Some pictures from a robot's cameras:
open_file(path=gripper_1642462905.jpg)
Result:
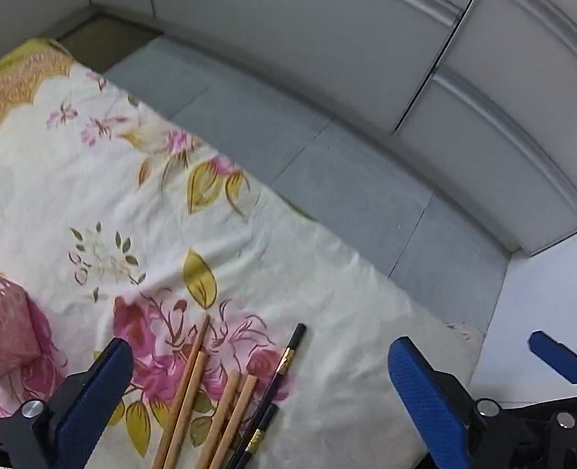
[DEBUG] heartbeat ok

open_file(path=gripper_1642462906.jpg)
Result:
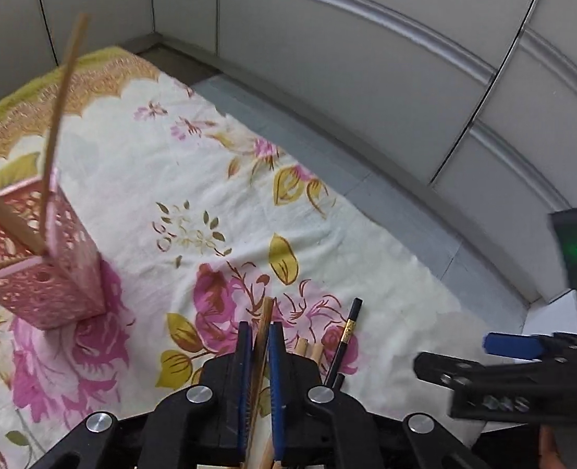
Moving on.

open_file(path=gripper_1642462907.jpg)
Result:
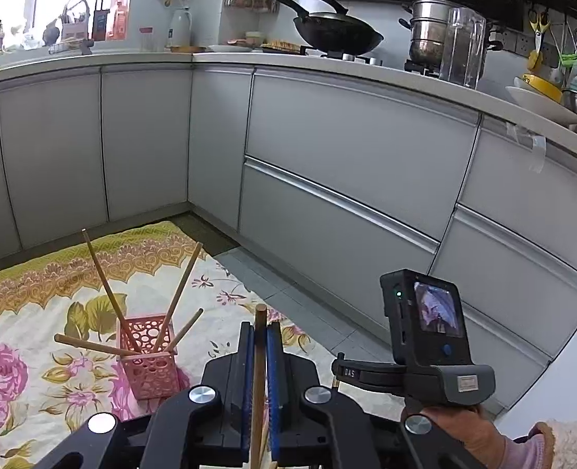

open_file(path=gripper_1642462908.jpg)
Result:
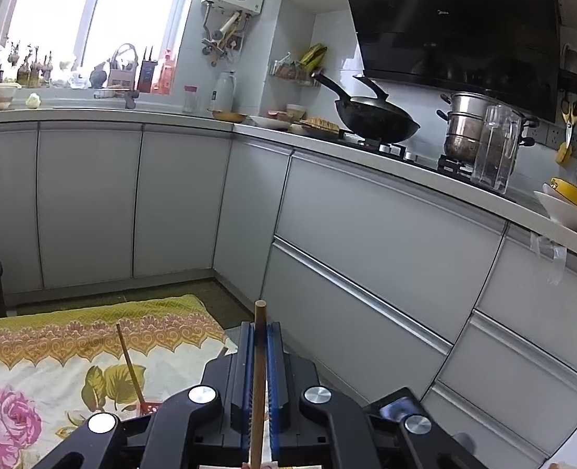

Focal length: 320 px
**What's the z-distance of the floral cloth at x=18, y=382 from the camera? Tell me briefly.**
38.2 cm, roughly.

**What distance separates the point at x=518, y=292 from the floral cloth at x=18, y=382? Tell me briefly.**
About 103.8 cm.

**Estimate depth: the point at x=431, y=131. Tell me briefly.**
Close to 125.0 cm.

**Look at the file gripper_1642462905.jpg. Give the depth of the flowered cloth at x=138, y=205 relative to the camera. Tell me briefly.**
Looks like 25.8 cm.

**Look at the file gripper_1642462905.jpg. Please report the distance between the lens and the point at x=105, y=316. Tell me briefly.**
Close to 22.0 cm.

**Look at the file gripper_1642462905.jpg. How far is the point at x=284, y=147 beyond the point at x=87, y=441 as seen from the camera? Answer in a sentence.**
The gap is 63.1 cm.

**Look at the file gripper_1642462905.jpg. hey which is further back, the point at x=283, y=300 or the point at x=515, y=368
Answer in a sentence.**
The point at x=515, y=368 sits farther back.

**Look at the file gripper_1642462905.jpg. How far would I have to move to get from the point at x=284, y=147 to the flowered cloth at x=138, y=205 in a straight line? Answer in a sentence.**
I get 48.4 cm.

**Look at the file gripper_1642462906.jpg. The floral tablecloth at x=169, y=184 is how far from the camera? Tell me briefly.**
30.7 cm.

